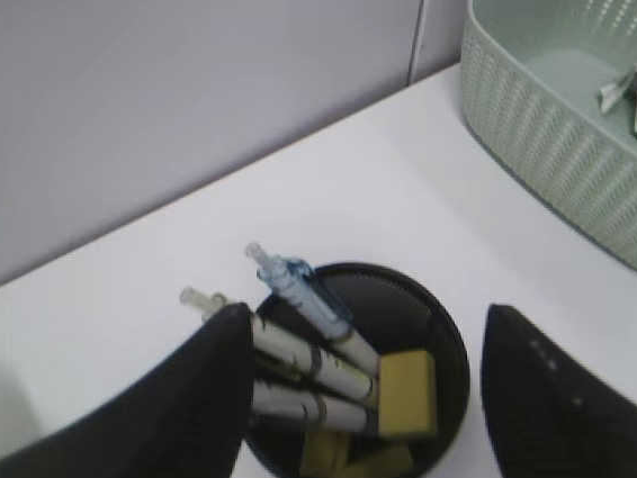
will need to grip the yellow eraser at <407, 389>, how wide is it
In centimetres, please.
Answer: 2.4 centimetres
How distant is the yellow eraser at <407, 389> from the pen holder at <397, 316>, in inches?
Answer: 1.1 inches
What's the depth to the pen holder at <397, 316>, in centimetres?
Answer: 23.2 centimetres
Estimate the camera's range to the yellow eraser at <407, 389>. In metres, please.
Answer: 0.220 metres
